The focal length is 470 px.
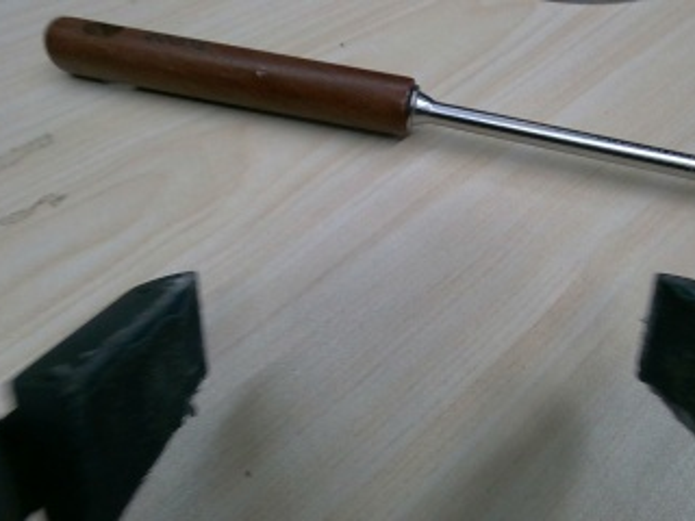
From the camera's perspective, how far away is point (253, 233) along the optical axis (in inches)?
5.40

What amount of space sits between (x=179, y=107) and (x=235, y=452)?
4.58 inches

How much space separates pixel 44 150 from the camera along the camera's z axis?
15.7cm

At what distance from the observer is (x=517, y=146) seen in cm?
15.2

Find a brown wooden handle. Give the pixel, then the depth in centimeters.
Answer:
(229,74), 15.2 centimeters

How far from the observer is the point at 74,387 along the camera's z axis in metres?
0.057

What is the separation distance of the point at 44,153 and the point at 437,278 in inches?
5.13

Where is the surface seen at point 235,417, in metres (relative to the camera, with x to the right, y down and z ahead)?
(-0.026, 0.036, 0.111)

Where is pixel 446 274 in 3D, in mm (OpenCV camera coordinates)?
(27, 4, 128)

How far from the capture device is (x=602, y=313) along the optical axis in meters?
0.120

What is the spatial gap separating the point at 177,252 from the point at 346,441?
7.0 cm

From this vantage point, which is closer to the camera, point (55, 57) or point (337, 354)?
point (337, 354)

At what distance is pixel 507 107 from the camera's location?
16.2 centimetres

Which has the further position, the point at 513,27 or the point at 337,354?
the point at 513,27

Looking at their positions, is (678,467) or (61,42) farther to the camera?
(61,42)

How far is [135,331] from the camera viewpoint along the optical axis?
69 mm

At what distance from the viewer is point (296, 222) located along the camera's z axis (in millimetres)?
139

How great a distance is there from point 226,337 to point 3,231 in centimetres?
7.6
